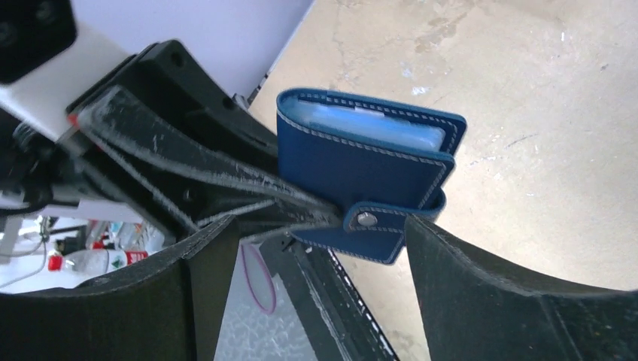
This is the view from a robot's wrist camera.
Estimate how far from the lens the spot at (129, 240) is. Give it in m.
around 1.124 metres
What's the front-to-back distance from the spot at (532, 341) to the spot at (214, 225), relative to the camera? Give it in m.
around 0.066 metres
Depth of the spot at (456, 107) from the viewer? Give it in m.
around 0.397 metres
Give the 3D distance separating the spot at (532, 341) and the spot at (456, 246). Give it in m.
around 0.043 metres
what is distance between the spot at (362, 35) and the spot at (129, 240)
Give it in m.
around 1.043 metres
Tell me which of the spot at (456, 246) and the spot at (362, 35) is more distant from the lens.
the spot at (362, 35)
